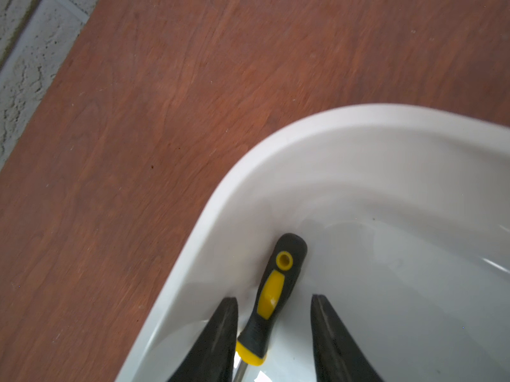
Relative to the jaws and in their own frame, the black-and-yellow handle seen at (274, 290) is 0.3 centimetres left, 0.2 centimetres up and 0.9 centimetres forward.
